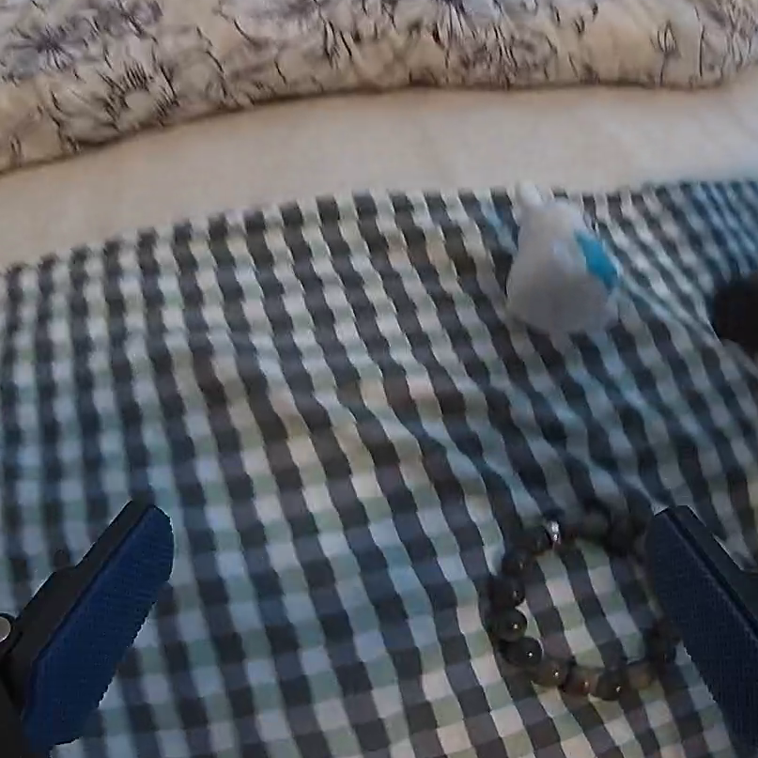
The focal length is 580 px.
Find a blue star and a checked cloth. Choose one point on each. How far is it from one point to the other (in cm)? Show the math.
Blue star: pixel (561, 274), depth ≈ 23.0 cm
Checked cloth: pixel (147, 406), depth ≈ 21.9 cm
Gap across the image ≈ 17.7 cm
Depth gap = 23.0 - 21.9 = 1.1 cm
Distance = √(gap across the image² + depth gap²) = √(17.7² + 1.1²) = 17.7 cm
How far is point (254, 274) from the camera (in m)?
0.267
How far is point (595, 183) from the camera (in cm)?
34.2
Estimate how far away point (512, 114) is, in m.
0.384
